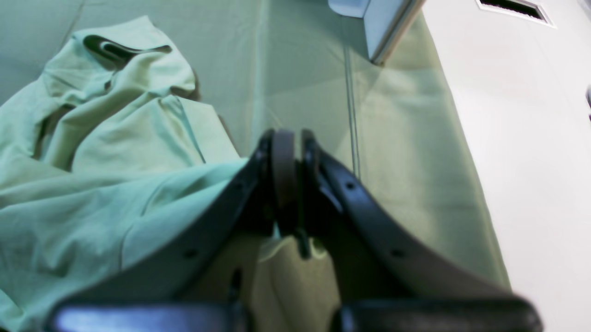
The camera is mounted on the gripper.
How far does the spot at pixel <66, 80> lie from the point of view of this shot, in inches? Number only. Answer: 11.3
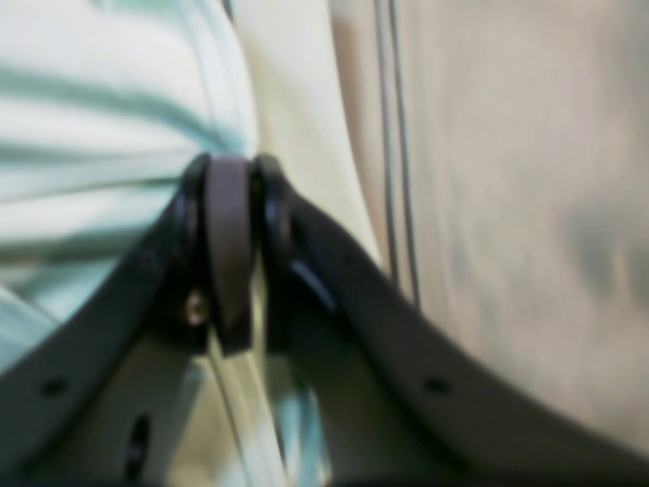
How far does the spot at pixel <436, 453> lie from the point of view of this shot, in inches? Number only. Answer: 2.2
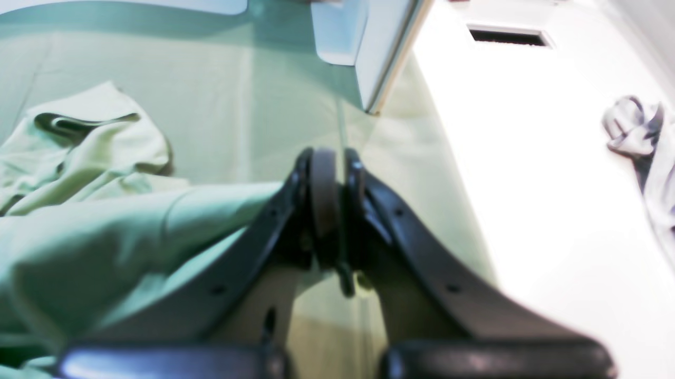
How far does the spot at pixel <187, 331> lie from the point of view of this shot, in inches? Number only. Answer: 1.9
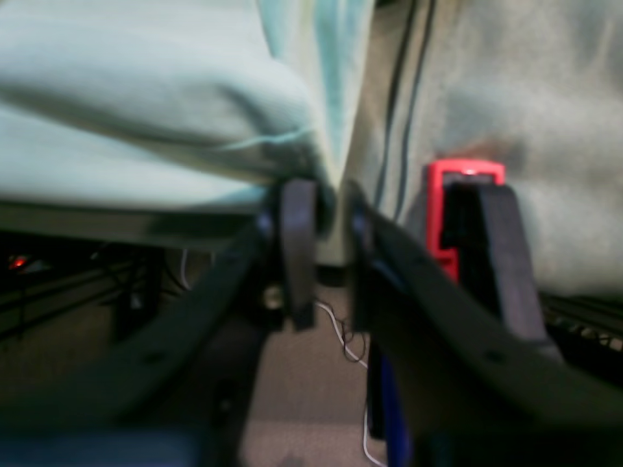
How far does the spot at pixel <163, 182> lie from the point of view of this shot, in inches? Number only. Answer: 4.6
